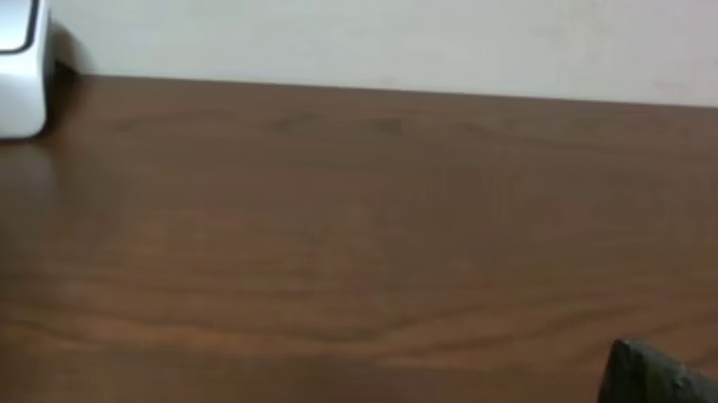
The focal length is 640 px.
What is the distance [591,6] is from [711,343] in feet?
1.096

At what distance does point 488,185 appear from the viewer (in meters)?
0.497

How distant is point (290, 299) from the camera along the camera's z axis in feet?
1.188

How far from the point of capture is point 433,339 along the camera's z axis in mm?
352

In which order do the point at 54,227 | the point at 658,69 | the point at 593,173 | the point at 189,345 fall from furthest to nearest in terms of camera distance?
the point at 658,69 > the point at 593,173 > the point at 54,227 > the point at 189,345

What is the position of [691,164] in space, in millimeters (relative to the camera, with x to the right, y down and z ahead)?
(271, -32, 566)

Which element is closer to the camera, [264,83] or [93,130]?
[93,130]

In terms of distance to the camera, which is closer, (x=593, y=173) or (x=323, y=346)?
(x=323, y=346)

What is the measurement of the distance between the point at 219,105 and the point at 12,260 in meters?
0.251

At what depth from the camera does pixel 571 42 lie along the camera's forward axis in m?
0.617

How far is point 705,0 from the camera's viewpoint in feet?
1.994

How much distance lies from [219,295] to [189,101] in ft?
0.855

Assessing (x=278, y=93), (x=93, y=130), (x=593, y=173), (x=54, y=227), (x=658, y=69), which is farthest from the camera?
(x=658, y=69)

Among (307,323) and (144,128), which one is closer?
(307,323)

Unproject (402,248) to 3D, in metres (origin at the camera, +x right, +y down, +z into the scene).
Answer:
(0.026, 0.029, 0.416)

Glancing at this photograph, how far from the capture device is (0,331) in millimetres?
311

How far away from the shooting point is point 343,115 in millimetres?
572

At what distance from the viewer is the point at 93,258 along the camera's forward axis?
1.205 ft

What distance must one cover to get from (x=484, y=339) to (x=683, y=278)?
15.4 cm

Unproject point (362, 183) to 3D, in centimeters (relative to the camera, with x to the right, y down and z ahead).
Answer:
(0.1, -1.4, 47.8)

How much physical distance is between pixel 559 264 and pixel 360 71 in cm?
27.8

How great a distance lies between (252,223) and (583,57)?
38.0cm

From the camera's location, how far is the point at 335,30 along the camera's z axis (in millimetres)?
586
